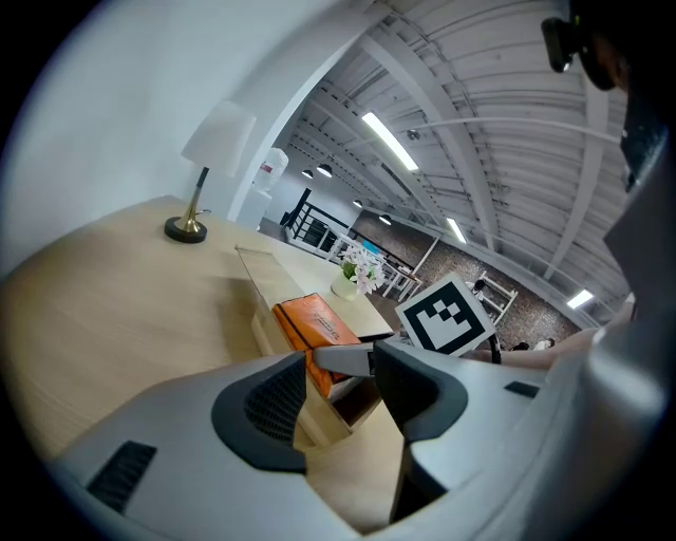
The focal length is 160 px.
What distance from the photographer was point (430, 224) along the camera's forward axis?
465.9cm

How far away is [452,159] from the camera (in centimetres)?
207.4

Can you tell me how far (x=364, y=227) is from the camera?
5.558 m

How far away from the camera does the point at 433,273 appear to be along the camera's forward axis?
14.349 ft

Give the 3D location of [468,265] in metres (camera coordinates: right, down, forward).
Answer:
(3.676, -0.095, 3.828)

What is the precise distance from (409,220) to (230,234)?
555.6 cm

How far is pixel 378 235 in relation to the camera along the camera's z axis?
5.335 meters

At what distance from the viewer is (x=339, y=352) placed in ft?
0.513

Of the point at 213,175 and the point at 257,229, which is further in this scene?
the point at 257,229

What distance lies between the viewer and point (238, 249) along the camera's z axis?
345 millimetres

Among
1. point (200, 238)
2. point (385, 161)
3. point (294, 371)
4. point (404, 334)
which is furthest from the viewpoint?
point (385, 161)

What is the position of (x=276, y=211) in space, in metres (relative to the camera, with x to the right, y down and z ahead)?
(-2.094, -1.897, 4.902)

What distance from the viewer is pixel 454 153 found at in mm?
1632

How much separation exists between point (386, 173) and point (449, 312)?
15.404 feet

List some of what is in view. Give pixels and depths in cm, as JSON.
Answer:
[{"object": "container", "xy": [269, 280], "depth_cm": 31.1}, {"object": "pack", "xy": [311, 321], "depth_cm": 20.9}]

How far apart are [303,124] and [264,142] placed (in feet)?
13.915

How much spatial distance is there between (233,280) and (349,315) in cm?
36.2

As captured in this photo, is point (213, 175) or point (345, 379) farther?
point (213, 175)
